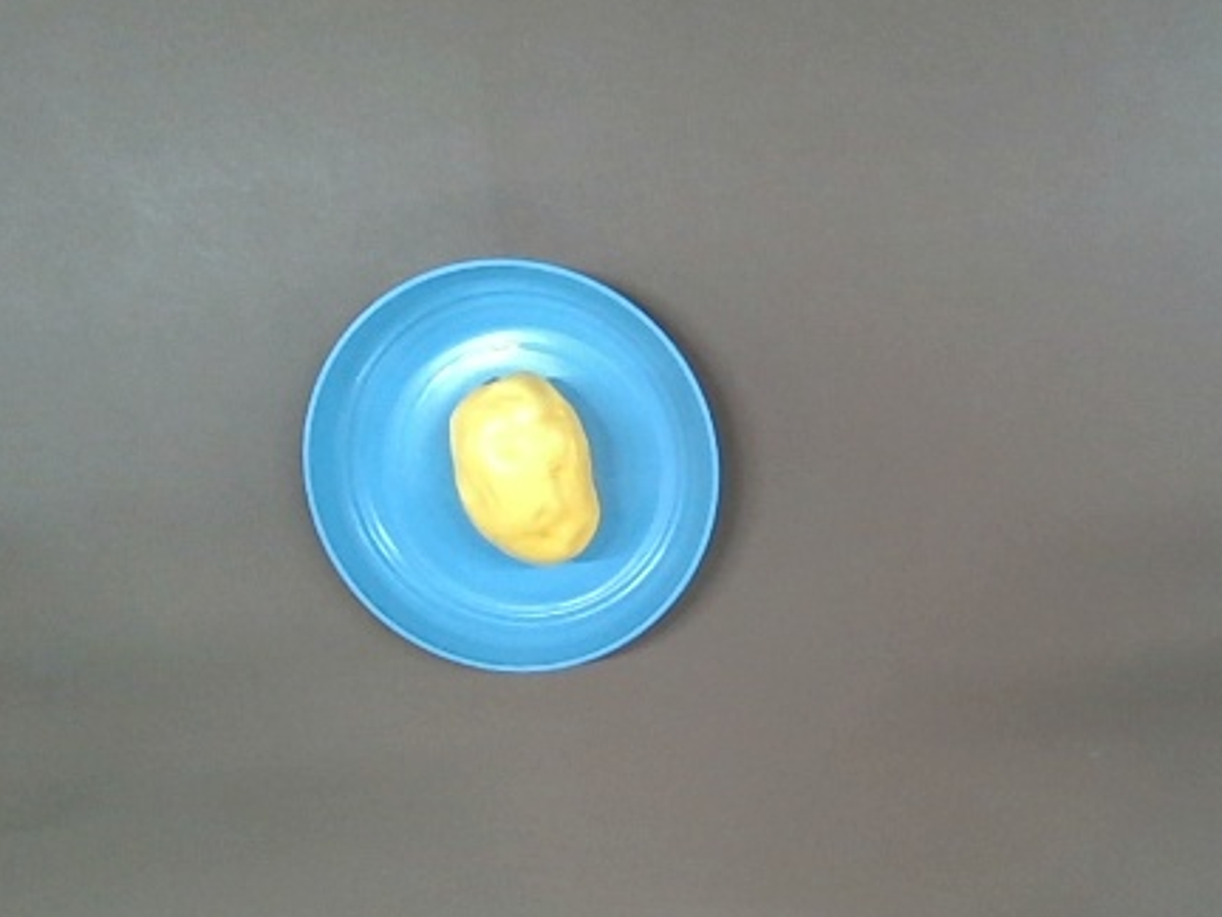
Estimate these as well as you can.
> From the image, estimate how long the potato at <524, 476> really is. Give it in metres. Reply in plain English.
The overall length of the potato at <524, 476> works out to 0.088 metres.
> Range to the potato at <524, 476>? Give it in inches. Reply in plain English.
The potato at <524, 476> lies at roughly 19.6 inches from the camera.
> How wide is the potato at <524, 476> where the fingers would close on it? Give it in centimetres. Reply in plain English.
The potato at <524, 476> has a width of 6.2 centimetres.
